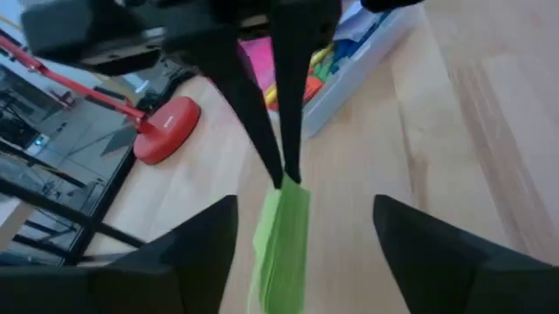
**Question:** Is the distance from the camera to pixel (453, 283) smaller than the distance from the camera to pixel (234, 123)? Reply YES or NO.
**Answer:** YES

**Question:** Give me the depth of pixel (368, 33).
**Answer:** 32 centimeters

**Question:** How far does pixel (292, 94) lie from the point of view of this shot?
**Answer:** 12 centimeters

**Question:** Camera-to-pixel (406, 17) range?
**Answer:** 32 centimeters

